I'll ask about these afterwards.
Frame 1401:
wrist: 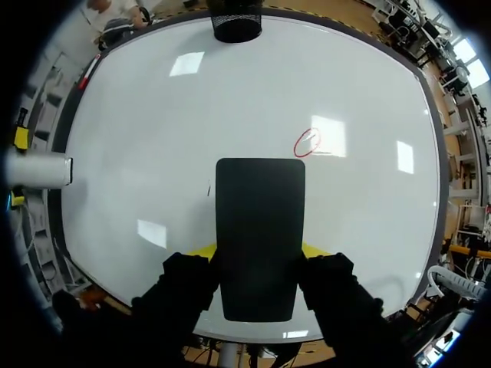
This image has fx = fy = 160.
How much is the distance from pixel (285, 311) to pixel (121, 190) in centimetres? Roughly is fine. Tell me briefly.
About 24 centimetres.

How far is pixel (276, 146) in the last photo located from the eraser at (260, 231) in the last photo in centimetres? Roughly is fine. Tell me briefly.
I get 12 centimetres.

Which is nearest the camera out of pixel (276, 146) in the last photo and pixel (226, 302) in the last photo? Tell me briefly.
Pixel (226, 302) in the last photo is the nearer one.

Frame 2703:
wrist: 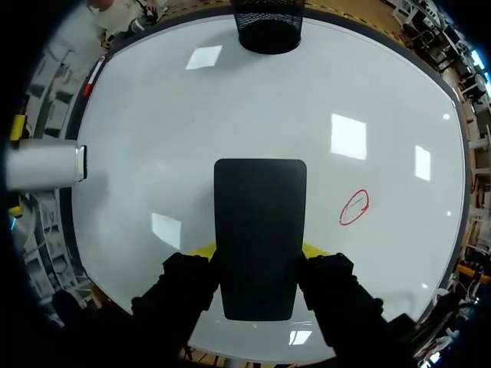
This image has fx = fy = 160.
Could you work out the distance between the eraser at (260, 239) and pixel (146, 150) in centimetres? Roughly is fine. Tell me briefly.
I'd say 17 centimetres.

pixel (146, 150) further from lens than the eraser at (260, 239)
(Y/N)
Y

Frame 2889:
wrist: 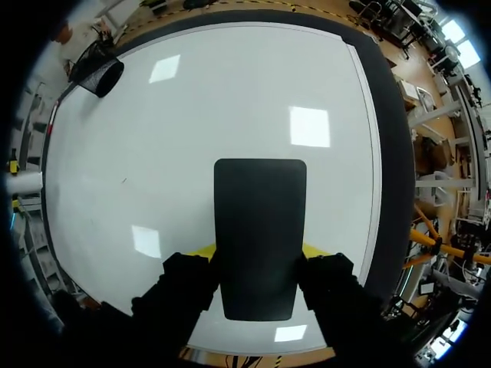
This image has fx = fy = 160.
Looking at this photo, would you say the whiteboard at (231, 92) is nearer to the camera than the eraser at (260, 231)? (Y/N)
N

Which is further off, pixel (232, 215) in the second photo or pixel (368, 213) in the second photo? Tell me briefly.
That's pixel (368, 213) in the second photo.

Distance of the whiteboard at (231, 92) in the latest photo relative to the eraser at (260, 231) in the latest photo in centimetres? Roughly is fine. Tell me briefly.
Roughly 16 centimetres in a straight line.

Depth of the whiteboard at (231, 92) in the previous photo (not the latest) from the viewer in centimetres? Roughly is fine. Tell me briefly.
15 centimetres or so.

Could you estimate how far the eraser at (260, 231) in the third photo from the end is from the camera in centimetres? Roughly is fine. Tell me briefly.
I'd say 8 centimetres.

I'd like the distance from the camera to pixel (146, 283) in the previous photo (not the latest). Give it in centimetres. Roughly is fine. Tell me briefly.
Its depth is about 17 centimetres.

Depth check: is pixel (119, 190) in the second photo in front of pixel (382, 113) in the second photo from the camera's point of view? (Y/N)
N

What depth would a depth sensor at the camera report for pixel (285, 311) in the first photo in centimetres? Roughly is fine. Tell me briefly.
8 centimetres, roughly.

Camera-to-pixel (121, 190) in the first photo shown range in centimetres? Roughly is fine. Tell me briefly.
Roughly 17 centimetres from the viewpoint.

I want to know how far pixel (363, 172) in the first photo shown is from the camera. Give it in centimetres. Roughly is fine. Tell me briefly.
It's roughly 17 centimetres from the lens.

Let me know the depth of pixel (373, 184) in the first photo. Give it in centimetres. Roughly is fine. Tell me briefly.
The camera is 17 centimetres from pixel (373, 184) in the first photo.

